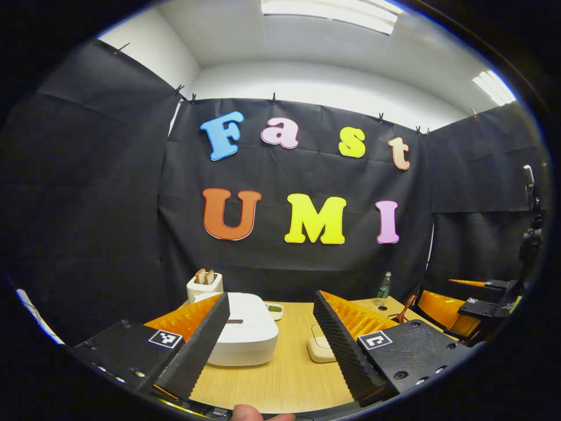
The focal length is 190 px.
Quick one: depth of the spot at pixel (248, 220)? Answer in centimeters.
about 96.4 centimeters
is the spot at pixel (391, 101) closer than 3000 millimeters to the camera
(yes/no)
yes
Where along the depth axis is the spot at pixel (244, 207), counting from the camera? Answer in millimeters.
about 969 millimeters
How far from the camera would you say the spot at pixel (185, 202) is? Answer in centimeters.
about 90.1 centimeters
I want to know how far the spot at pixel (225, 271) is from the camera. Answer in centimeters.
about 90.6 centimeters
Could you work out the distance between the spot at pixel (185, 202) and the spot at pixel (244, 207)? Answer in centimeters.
about 32.4 centimeters
